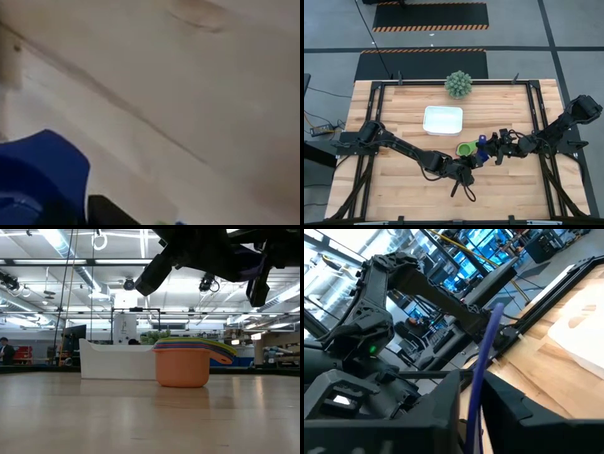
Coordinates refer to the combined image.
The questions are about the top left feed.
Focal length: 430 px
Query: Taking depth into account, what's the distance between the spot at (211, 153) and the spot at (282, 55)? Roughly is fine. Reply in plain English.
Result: Approximately 71 millimetres.
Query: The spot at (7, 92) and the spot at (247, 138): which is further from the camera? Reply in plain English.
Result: The farther one is the spot at (7, 92).
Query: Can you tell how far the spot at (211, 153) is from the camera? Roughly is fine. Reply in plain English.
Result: 258 millimetres.
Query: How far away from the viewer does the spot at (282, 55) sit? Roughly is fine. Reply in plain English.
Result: The depth is 212 millimetres.
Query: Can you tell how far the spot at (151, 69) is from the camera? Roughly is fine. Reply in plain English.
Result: Roughly 270 millimetres from the viewpoint.
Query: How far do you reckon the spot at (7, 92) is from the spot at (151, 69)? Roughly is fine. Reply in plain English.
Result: Approximately 212 millimetres.
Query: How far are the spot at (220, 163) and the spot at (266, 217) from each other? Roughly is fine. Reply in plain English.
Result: 37 millimetres
